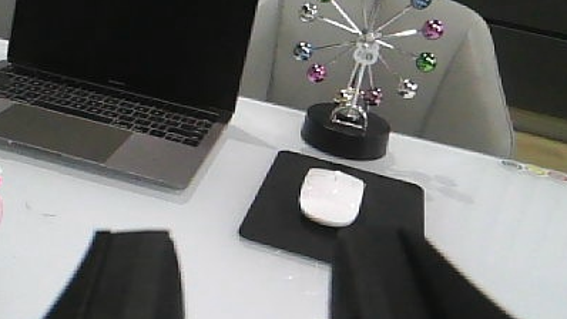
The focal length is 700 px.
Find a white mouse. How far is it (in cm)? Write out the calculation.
Pixel: (331, 192)
Edge pixels: (301, 190), (359, 205)
Size in the image = √((359 - 301)² + (205 - 190)²) = 60 px
Physical size ≈ 5.5 cm
Distance = focal length × physical size / size in the image = 700 × 5.5 / 60 = 64.2 cm
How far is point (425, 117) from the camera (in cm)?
103.8
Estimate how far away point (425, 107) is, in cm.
104.0
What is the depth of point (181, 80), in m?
0.85
